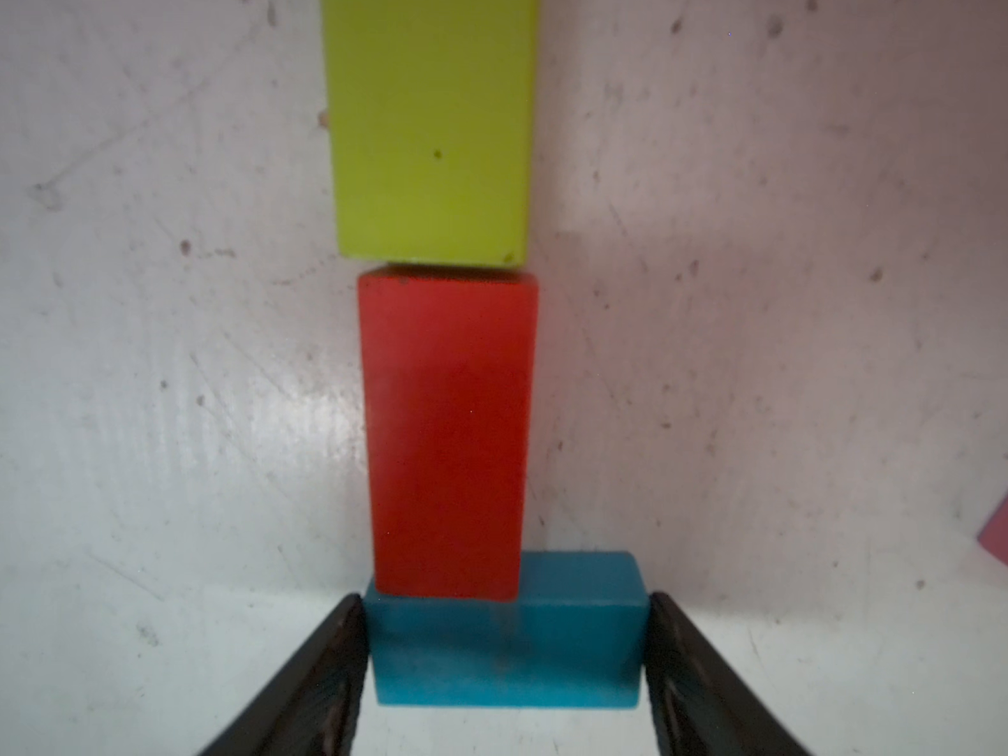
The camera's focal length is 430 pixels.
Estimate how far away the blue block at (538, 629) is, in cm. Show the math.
Physical size ≈ 5.9 cm
Opposite edges: (366, 628), (645, 630)
Apparent size = sqrt((645 - 366)^2 + (630 - 628)^2) = 279 px
Depth = focal length * physical size / apparent size = 430 * 5.9 / 279 = 9.1 cm
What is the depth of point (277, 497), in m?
0.10
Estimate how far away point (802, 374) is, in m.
0.09
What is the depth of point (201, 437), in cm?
9.4
